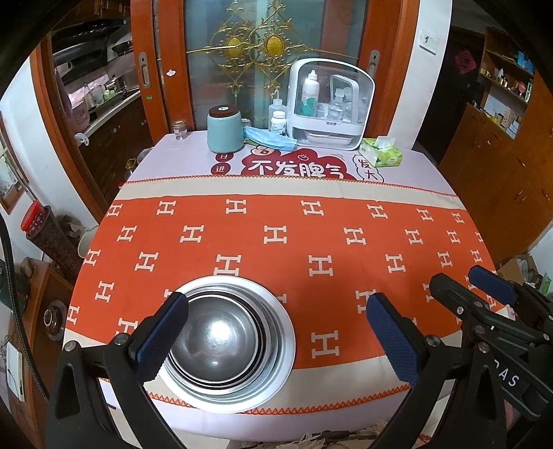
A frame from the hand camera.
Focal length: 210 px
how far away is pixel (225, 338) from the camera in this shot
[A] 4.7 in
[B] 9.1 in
B
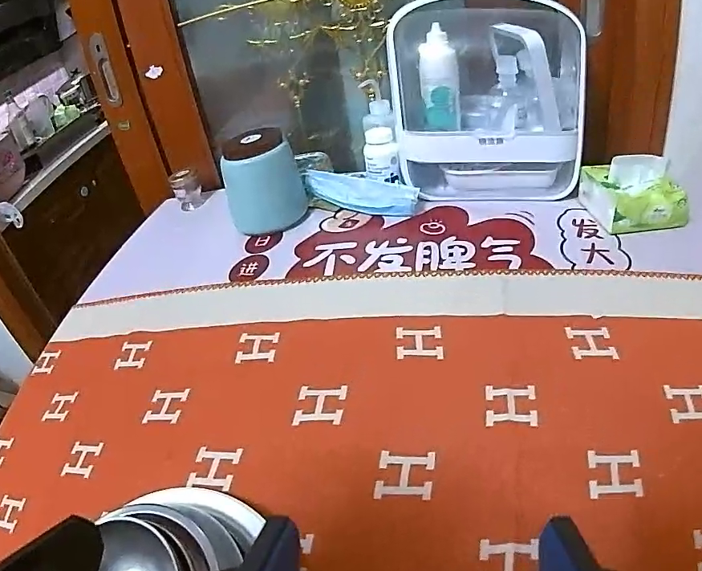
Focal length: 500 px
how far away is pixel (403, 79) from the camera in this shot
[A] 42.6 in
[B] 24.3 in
B
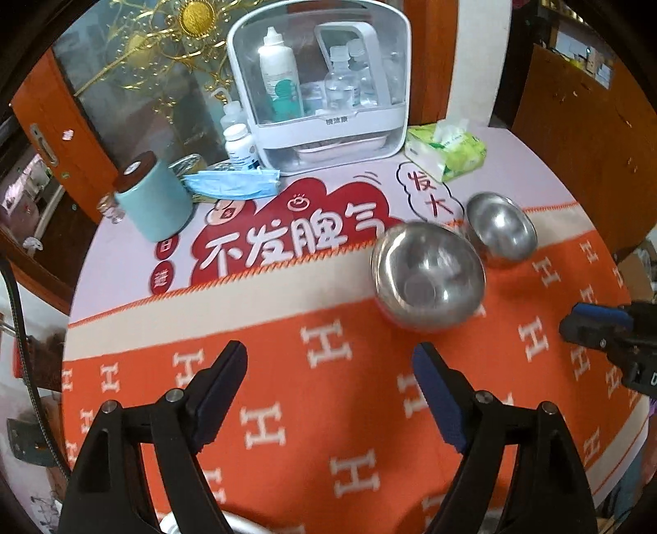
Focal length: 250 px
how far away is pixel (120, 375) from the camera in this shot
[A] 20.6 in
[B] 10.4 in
B
